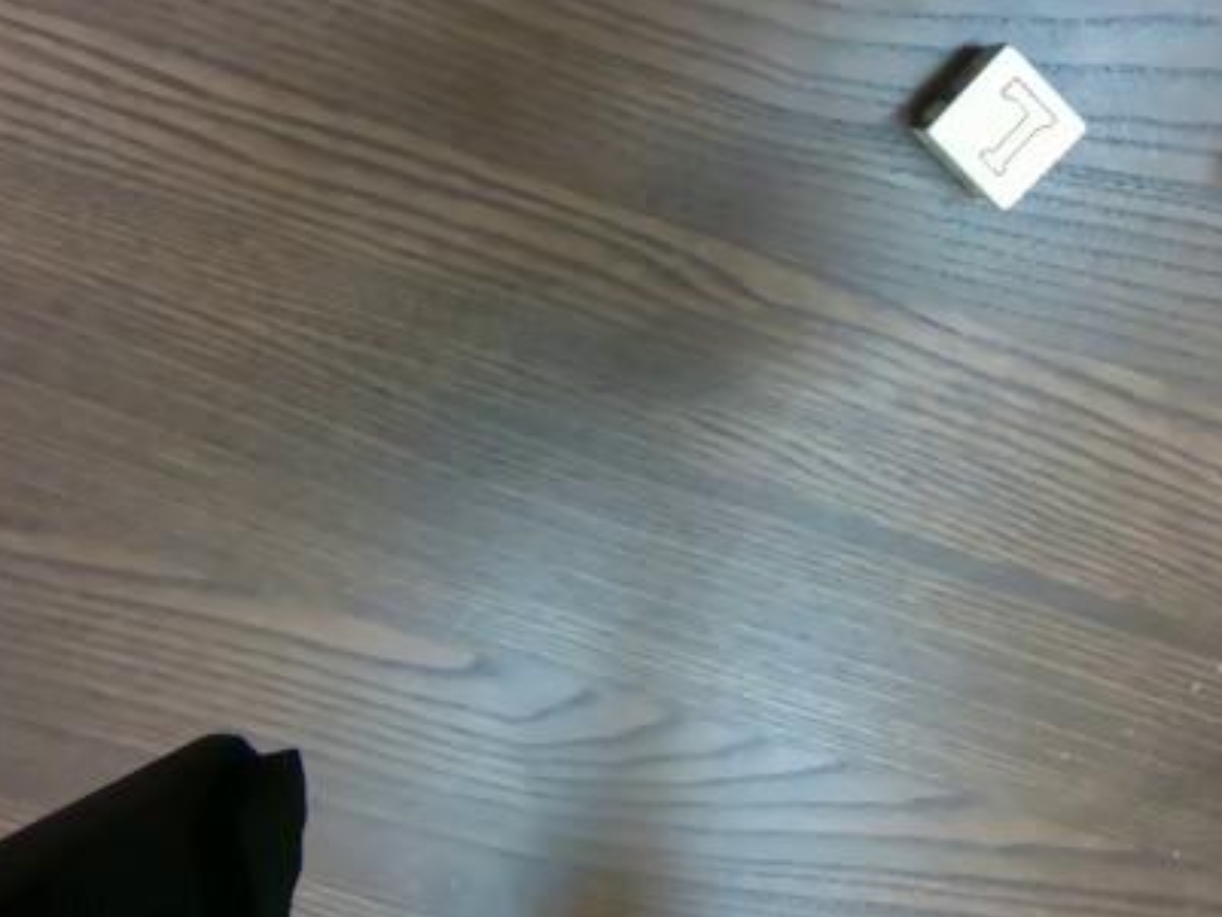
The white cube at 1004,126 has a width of 1.2 inches.
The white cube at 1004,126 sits 10.0 inches from the camera.
